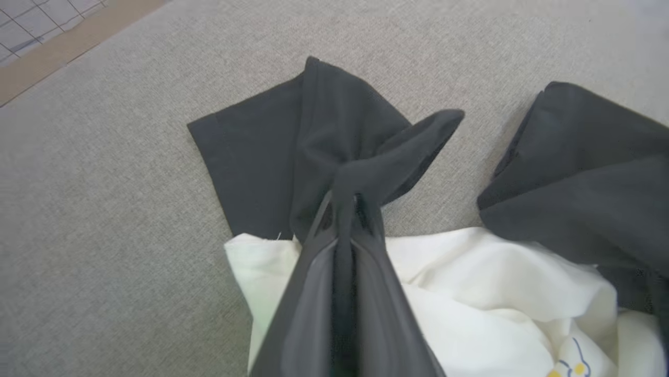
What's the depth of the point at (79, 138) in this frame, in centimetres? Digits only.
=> 14.7
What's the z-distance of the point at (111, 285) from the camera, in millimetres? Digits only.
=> 128
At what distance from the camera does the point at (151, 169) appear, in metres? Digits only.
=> 0.147
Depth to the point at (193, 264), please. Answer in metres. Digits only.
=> 0.137
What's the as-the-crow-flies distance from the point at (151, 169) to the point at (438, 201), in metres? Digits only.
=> 0.171
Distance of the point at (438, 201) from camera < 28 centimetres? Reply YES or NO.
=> YES
